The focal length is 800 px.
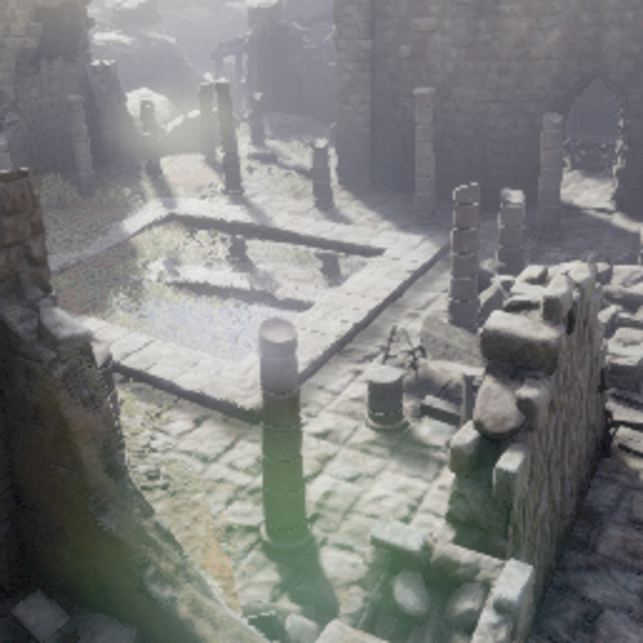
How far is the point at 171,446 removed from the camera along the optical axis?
13977 millimetres

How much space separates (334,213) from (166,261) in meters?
5.78

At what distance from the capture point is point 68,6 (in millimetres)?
26861

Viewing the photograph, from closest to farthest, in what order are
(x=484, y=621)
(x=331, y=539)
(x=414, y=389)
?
1. (x=484, y=621)
2. (x=331, y=539)
3. (x=414, y=389)

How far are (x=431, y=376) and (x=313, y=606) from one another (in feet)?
21.1

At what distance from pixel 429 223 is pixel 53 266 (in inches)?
429

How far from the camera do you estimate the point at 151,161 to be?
1111 inches

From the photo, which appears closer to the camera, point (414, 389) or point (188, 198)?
point (414, 389)

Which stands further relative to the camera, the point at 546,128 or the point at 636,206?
the point at 636,206

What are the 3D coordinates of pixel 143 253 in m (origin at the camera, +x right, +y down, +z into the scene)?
(-5.16, -1.99, 22.51)

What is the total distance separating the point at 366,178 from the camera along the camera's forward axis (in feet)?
90.3

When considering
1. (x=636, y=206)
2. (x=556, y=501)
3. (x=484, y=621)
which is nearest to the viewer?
(x=484, y=621)

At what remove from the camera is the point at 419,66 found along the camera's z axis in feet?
82.9

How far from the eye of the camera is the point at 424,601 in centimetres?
745

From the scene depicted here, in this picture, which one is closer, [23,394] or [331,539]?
[23,394]

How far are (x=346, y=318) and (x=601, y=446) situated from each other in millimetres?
5907

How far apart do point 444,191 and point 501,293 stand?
30.0ft

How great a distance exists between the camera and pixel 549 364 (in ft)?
28.6

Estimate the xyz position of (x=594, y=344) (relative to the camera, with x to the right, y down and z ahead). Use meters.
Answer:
(3.54, 0.21, 11.43)

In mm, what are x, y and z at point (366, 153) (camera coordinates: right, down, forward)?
(1437, -5781, 27107)

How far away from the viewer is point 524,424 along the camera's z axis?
8574mm

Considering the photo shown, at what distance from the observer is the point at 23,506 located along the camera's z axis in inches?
373

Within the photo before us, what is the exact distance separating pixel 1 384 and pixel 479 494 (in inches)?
203
